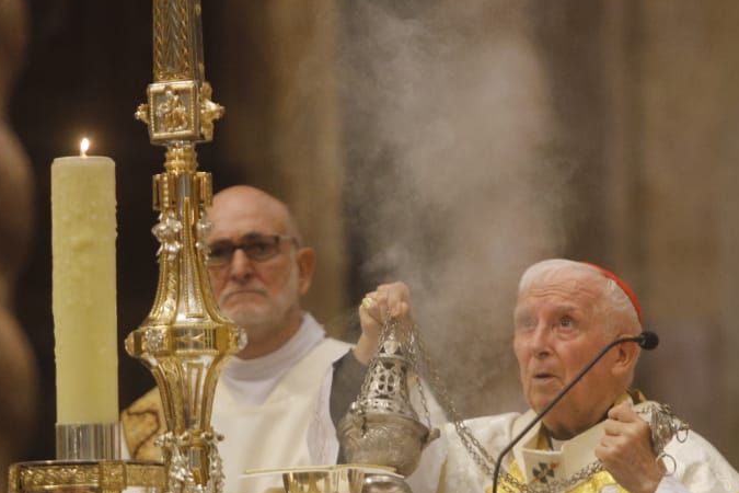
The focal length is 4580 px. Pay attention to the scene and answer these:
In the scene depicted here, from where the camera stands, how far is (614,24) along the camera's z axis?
11524mm

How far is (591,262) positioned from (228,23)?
1228mm

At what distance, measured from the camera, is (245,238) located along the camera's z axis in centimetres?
1059

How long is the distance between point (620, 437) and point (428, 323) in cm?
477

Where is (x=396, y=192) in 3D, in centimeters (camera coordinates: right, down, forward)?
(7, -14, 1150)

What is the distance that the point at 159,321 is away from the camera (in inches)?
181

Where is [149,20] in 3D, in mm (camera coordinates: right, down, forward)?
(-570, -586, 11921)

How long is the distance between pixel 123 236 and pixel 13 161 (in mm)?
453

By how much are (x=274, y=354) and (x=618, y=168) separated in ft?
3.40

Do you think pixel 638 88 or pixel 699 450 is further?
pixel 638 88

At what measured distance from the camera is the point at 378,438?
6202mm

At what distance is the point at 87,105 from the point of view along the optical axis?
11.8m

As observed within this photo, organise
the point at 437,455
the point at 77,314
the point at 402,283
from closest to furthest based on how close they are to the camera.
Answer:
the point at 77,314 → the point at 437,455 → the point at 402,283

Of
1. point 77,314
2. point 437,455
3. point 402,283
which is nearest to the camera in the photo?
point 77,314

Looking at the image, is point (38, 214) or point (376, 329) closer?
point (376, 329)

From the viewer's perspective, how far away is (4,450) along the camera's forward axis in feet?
37.8

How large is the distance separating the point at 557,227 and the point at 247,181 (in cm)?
89

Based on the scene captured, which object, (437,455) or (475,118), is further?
(475,118)

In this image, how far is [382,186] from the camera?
37.8ft

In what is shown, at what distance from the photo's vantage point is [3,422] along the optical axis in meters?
11.5

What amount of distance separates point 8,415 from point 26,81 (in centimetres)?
89

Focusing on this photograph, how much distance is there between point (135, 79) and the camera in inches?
468

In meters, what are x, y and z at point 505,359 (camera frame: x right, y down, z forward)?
(0.33, 0.27, 10.99)
